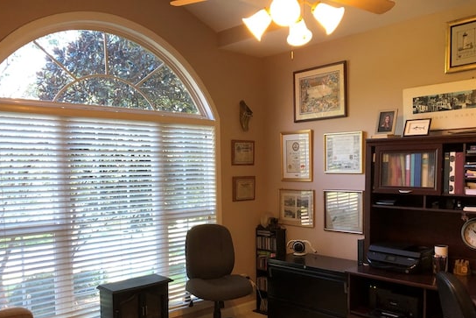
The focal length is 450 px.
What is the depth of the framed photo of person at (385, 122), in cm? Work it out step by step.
Edge pixels: (386, 110), (386, 134)
Real size ≈ 19.6 cm
Size in pixels = 134 - 110 = 24 px
Depth = focal length · real size / size in pixels = 450 · 19.6 / 24 = 367.5 cm
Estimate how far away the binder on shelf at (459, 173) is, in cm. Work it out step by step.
Edge pixels: (460, 152), (459, 195)
Real size ≈ 29.2 cm
Size in pixels = √((460 - 459)² + (195 - 152)²) = 43 px
Depth = focal length · real size / size in pixels = 450 · 29.2 / 43 = 305.6 cm
